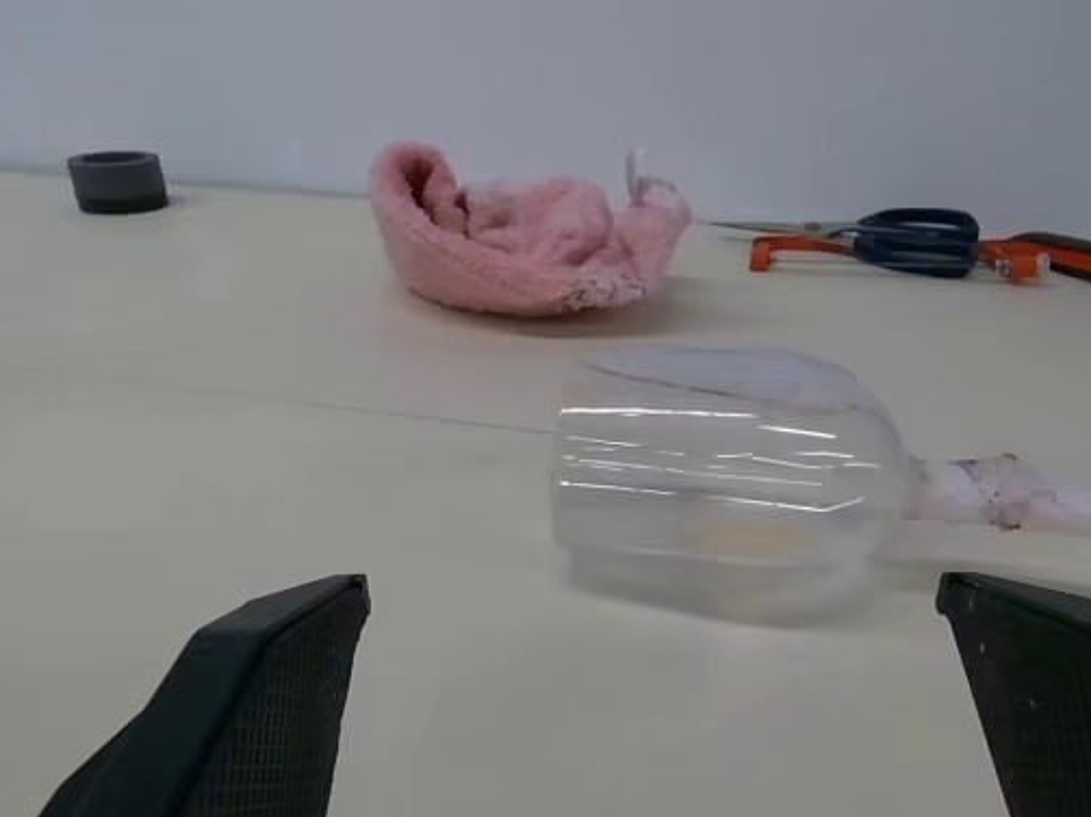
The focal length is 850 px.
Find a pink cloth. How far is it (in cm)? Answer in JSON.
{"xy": [538, 248], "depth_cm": 43.5}
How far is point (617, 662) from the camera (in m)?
0.22
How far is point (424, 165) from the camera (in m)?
0.44
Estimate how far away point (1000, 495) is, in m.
0.24
